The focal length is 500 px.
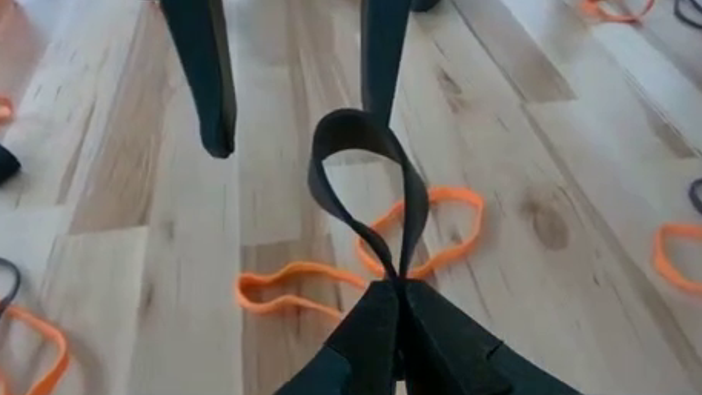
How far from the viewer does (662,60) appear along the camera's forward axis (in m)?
0.36

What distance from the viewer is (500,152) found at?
0.29m

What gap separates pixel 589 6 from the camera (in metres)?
0.42

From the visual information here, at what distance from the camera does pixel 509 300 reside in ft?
0.72

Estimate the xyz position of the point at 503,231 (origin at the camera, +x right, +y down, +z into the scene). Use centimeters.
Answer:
(7.6, 1.7, 24.7)

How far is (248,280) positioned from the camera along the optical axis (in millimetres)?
220

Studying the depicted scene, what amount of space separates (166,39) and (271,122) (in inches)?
5.11

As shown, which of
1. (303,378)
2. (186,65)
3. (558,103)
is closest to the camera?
(303,378)

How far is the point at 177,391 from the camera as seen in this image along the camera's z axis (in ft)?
0.61

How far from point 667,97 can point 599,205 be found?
0.13m

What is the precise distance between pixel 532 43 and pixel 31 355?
0.36 m

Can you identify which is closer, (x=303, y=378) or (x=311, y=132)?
(x=303, y=378)

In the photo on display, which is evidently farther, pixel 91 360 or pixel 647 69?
pixel 647 69

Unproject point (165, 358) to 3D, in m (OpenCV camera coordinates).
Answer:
(-0.074, 0.065, 0.196)

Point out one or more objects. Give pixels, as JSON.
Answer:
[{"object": "black rubber band", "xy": [355, 186]}]

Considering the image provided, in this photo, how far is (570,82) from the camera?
1.120 feet

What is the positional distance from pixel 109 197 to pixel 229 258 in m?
0.08

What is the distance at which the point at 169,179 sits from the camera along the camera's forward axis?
0.27 meters
